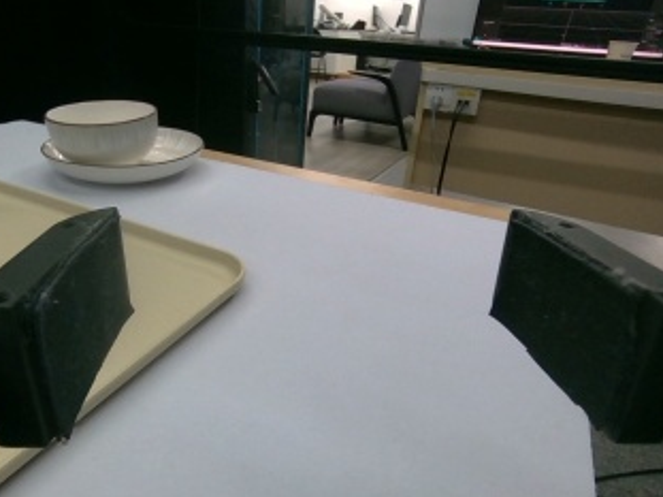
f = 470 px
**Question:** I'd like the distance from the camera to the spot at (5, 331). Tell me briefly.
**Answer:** Somewhere near 62 millimetres.

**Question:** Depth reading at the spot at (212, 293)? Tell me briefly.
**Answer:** Maybe 304 millimetres.

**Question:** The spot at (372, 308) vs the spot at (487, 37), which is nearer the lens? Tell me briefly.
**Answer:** The spot at (372, 308) is the nearer one.

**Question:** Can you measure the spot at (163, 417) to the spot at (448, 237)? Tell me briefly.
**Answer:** They're about 294 millimetres apart.

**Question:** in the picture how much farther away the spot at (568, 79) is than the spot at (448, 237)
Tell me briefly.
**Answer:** Roughly 930 millimetres farther from the camera.

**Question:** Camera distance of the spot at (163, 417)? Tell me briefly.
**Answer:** The camera is 214 millimetres from the spot at (163, 417).

